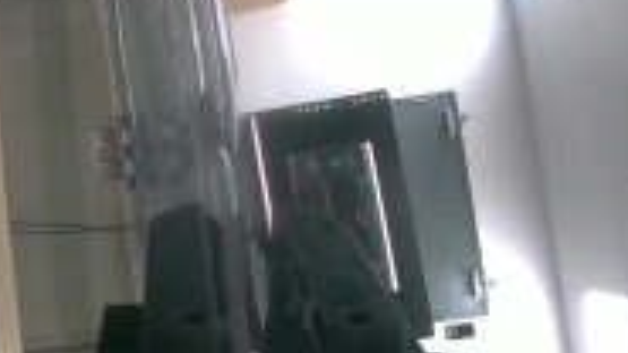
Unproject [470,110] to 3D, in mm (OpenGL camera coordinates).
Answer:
(804, 346, -4177)

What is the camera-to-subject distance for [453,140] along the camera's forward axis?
13.147 feet

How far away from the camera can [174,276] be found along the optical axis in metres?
0.088

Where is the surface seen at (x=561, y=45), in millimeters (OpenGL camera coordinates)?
(1188, 636, -3960)

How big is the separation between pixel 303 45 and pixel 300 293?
13.482 feet

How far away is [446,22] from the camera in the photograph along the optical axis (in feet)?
13.874

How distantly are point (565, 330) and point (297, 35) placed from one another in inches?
82.93

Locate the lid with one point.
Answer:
[181,69]

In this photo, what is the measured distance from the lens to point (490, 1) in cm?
427.2

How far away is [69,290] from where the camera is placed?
54.44 inches

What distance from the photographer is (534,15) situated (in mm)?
4132

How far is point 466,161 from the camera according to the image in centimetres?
410.2

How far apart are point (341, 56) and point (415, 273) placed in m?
2.507

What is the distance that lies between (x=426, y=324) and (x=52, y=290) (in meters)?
0.877

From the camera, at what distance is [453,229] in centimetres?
394.1
